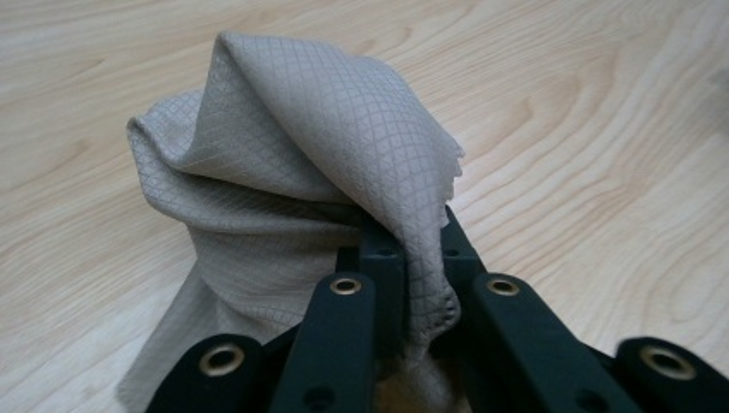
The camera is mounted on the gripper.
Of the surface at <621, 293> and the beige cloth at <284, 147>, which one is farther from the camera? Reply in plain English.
The surface at <621, 293> is further.
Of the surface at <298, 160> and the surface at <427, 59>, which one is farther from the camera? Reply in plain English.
The surface at <427, 59> is further.
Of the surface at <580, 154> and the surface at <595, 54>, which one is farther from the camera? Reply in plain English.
The surface at <595, 54> is further.
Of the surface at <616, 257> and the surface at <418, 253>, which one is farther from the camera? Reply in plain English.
The surface at <616, 257> is further.
